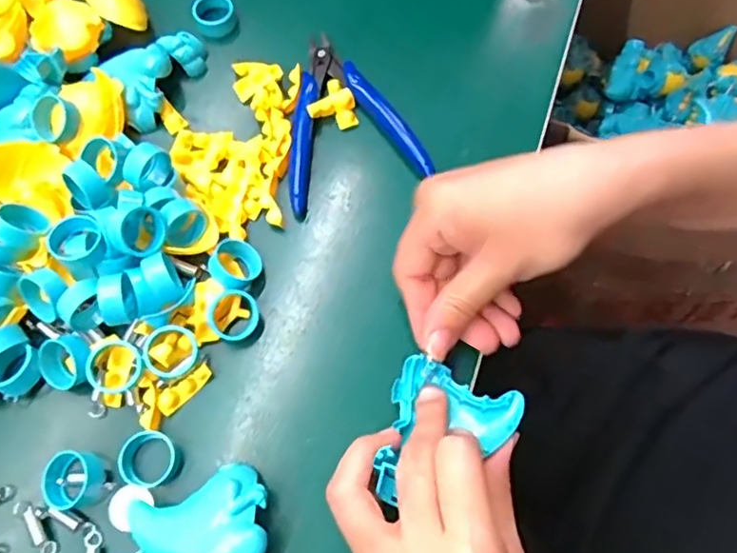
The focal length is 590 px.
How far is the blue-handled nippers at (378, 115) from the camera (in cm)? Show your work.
Opposite edges: (324, 35), (297, 220)
True size ≈ 10.8 cm
Size in pixels = √((324 - 297)² + (220 - 35)²) = 187 px
Depth = focal length · true size / size in pixels = 590 · 10.8 / 187 = 34.1 cm
